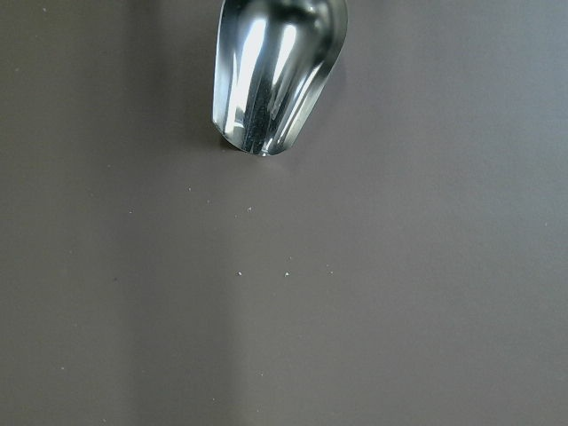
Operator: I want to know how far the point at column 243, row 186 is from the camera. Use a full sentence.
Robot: The point at column 243, row 186 appears at a camera distance of 34.9 cm.
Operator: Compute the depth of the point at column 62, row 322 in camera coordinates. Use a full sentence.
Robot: In camera coordinates, the point at column 62, row 322 has a depth of 35.0 cm.
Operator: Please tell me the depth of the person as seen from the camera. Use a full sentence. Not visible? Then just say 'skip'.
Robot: skip
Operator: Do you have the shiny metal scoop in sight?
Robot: Yes
